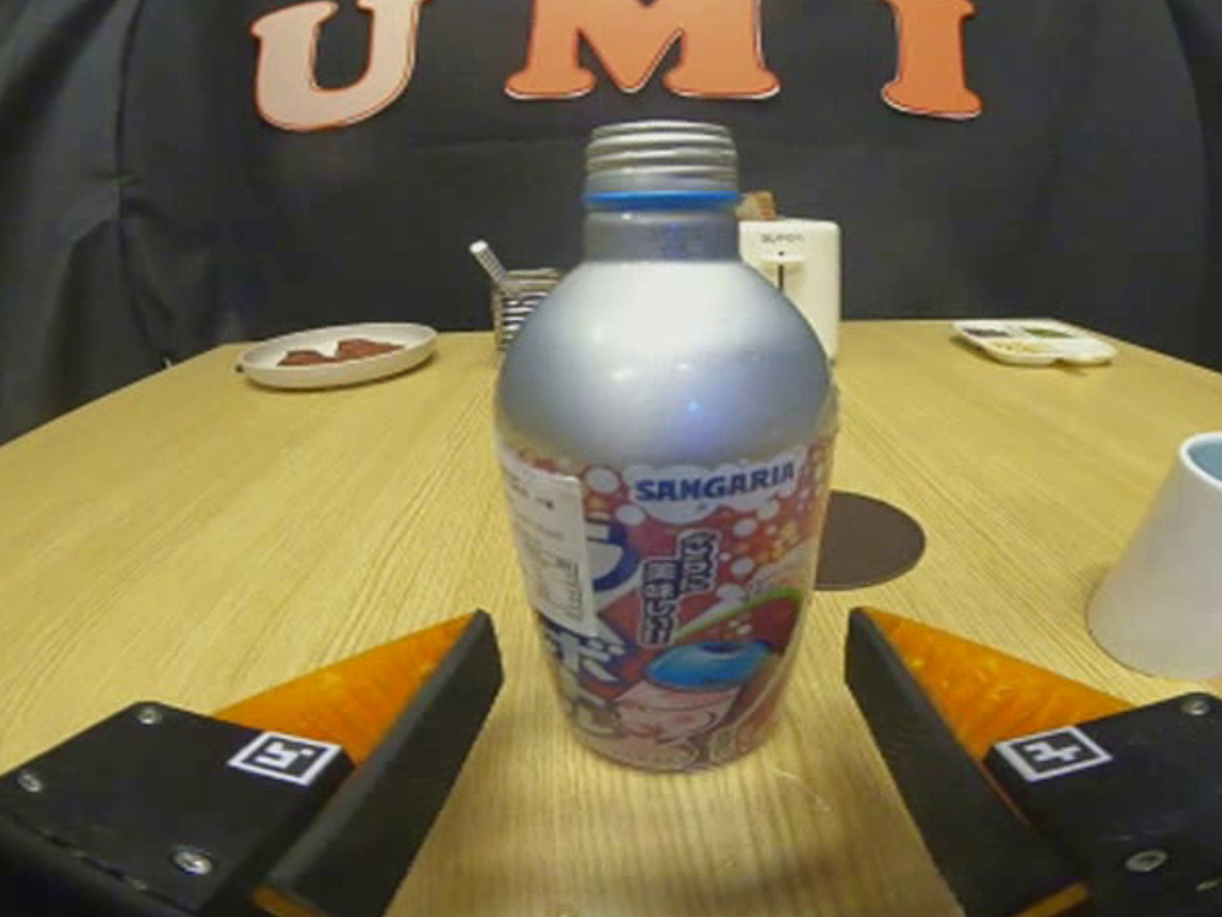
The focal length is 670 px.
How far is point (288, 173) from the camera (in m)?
0.72
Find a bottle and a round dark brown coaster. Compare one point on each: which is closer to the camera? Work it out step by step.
Bottle: pixel (669, 390), depth ≈ 10.3 cm
Round dark brown coaster: pixel (870, 538), depth ≈ 24.3 cm
Depths: 10.3 < 24.3
Closer to the camera: bottle
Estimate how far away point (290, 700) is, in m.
0.09
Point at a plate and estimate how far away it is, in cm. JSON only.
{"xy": [415, 353], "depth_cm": 56.1}
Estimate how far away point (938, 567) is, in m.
0.22
